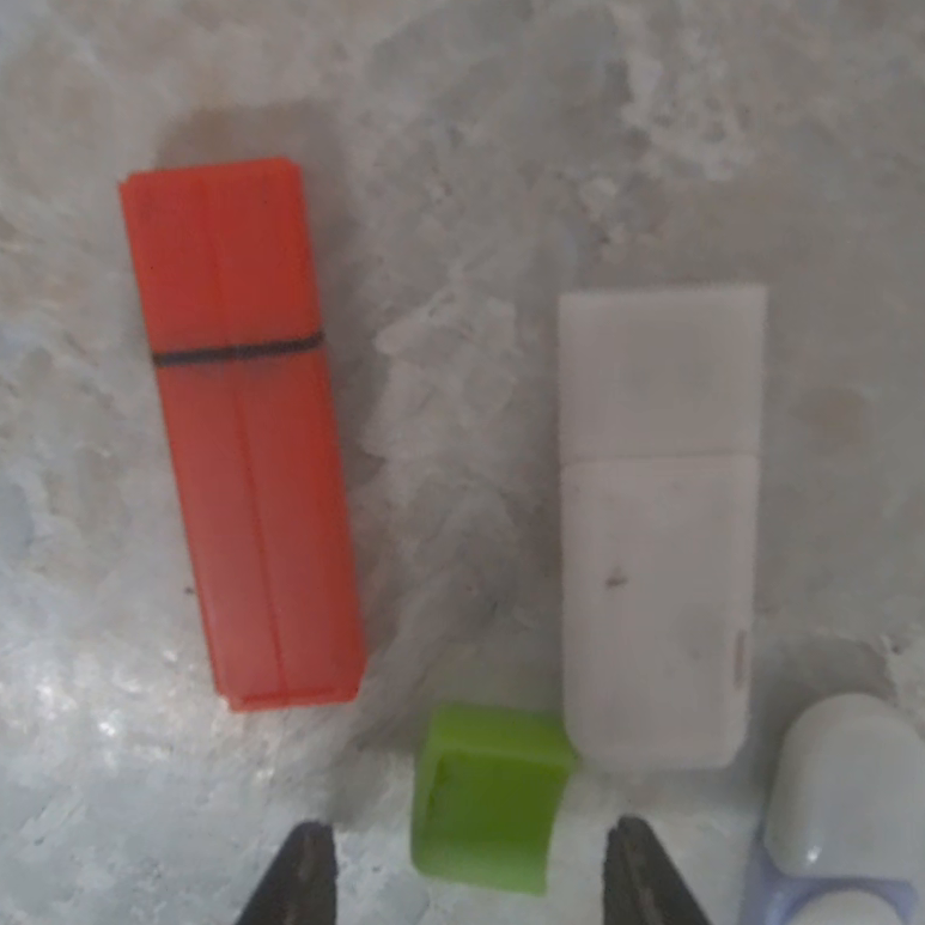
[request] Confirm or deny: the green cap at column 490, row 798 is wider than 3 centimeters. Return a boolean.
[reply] false
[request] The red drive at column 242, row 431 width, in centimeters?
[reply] Width-wise, the red drive at column 242, row 431 comes in at 1.7 centimeters.
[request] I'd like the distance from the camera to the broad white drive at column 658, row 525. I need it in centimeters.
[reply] The broad white drive at column 658, row 525 is at a depth of 8.7 centimeters.
